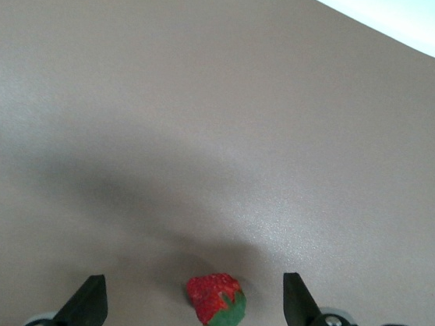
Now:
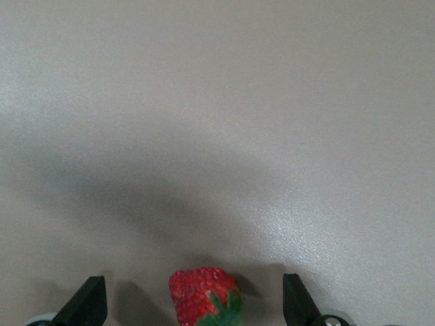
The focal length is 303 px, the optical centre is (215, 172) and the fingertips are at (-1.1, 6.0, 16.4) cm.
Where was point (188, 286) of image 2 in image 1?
[204, 289]
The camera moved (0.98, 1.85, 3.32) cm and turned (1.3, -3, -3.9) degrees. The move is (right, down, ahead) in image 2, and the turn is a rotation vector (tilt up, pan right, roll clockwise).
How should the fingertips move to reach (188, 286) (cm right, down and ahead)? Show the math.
Same point in image 1: (204, 289)
Lens distortion: small
With the camera's turn undone = (204, 289) rotated by (-1.3, 3, 3.9) degrees = (212, 296)
Parallax in x = 212 - 188 = 24 px
Pixels from centre = 212 - 215 = -3 px
Depth = (focal length · move right - pixels from centre · move ahead) / parallax = (303 · 0.98 - (-3) · 3.32) / 24 = (296.94 - (-9.96)) / 24 = 306.9 / 24 = 12.8 cm
Right of the camera = (x - centre x) · depth / focal length = (188 - 215) · 12.8 / 303 = -1.1 cm
Down from the camera = (y - centre y) · depth / focal length = (286 - 172) · 12.8 / 303 = 4.8 cm
From the fingertips = (right, down, depth) - fingertips = (-1.1, 4.8, 12.8) - (-1.1, 6.0, 16.4) = (0.0, -1.2, -3.6) cm
Is that point where the fingertips would close? maybe
